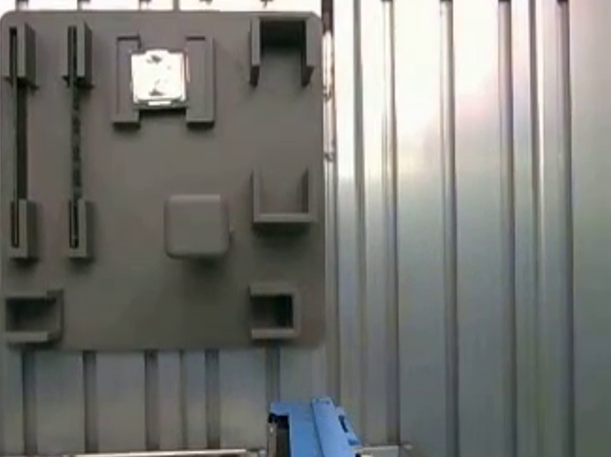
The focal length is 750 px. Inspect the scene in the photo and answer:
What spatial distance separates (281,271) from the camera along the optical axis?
48.3 cm

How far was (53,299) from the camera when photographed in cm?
45.2

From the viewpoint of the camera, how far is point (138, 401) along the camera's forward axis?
1.557ft

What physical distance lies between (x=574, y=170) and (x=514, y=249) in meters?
0.07

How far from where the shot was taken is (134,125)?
1.554 feet

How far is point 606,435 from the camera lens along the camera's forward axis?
502mm

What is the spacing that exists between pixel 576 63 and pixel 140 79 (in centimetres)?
29.1

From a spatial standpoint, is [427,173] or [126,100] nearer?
[126,100]

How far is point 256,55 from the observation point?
46.8 cm

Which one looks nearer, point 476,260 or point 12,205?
point 12,205

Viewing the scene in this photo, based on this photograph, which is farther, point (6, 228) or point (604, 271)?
point (604, 271)

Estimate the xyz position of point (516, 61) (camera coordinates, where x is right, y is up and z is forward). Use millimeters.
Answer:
(141, 112, 514)

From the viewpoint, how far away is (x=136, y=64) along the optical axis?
18.54 inches

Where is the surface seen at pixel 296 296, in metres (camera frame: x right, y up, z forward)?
(-0.006, -0.041, 0.445)

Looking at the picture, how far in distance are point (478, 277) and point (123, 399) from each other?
249 millimetres

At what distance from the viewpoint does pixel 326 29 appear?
506 mm

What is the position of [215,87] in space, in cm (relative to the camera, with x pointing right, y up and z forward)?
(-5.8, 9.0, 48.4)

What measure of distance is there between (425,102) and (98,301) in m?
0.25

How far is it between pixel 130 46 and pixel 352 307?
22.0cm

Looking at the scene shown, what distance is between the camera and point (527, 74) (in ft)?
1.69

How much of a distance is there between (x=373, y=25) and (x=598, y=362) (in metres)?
0.27
